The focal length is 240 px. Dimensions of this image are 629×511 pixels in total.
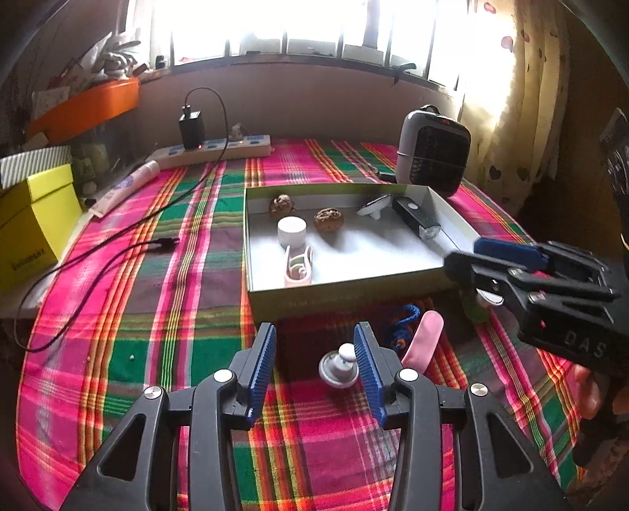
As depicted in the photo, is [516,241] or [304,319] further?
[516,241]

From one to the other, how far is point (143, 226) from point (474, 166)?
0.916 meters

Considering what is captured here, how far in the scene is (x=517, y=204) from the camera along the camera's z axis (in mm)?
684

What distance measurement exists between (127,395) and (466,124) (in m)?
0.923

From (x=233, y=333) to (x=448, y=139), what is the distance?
1.196 ft

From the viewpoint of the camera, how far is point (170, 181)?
0.334 metres

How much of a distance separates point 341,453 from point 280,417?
4.3 cm

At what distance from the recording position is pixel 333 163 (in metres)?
0.410

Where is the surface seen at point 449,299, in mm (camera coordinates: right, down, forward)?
(125, 30, 198)

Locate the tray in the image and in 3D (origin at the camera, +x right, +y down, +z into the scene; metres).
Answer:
[345, 293], at (0.022, 0.018, 0.166)

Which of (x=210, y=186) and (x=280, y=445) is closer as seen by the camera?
(x=280, y=445)

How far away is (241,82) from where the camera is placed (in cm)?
42.7

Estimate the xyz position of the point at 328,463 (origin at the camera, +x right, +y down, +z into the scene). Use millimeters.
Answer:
(8, 113, 106)

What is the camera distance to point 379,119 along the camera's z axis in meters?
0.557

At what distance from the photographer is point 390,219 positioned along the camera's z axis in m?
0.282

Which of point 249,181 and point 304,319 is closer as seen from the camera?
point 304,319

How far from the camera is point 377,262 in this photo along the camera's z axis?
0.744ft

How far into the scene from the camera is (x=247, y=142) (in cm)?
40.5
